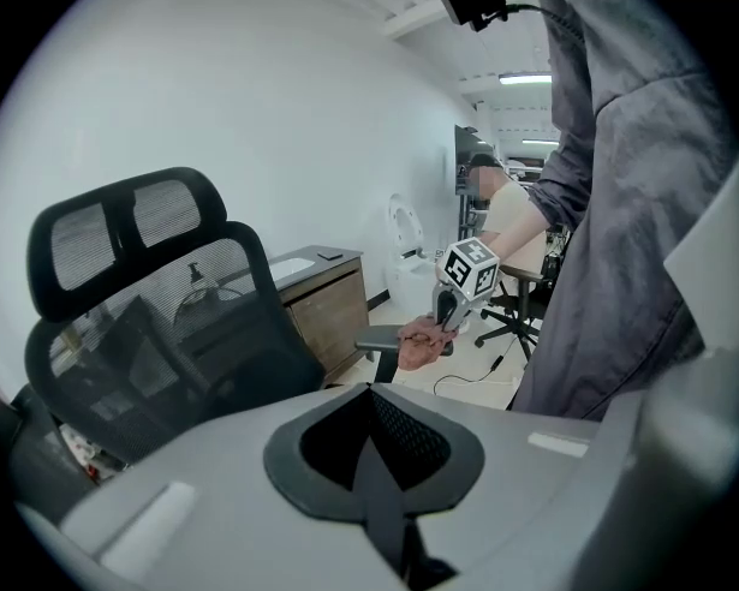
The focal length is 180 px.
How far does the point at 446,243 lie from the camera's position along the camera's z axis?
231.7 centimetres

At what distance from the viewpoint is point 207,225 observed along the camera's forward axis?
278mm

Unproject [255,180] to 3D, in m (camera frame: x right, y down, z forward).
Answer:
(-0.618, -0.623, 0.794)

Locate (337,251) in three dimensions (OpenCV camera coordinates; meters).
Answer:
(-0.165, -0.224, 0.902)

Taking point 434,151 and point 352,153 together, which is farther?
point 434,151

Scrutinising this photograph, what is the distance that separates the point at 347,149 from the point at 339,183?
26.6 cm

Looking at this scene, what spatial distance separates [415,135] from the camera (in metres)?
1.395

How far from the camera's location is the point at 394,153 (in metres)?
1.326

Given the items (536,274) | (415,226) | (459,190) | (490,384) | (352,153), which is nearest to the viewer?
(536,274)

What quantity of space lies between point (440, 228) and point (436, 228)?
9.0cm

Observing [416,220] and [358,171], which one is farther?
[416,220]

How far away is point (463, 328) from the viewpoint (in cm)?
125.7

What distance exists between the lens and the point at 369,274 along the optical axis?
155.6cm

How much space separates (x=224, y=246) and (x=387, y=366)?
0.506 metres

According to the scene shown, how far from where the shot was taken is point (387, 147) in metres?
1.262

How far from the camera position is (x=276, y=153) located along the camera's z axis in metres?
0.807

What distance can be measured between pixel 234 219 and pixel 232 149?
377 millimetres

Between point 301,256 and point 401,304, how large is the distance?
1002 millimetres

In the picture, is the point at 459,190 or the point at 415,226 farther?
the point at 459,190

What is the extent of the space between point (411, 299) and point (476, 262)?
1.271 meters

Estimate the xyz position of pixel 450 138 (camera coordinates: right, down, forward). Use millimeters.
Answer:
(992, -1948, 1724)

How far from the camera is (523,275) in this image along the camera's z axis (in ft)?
2.496

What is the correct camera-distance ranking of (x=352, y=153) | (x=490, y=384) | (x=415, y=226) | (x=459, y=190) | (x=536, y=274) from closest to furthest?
(x=536, y=274) → (x=490, y=384) → (x=352, y=153) → (x=415, y=226) → (x=459, y=190)
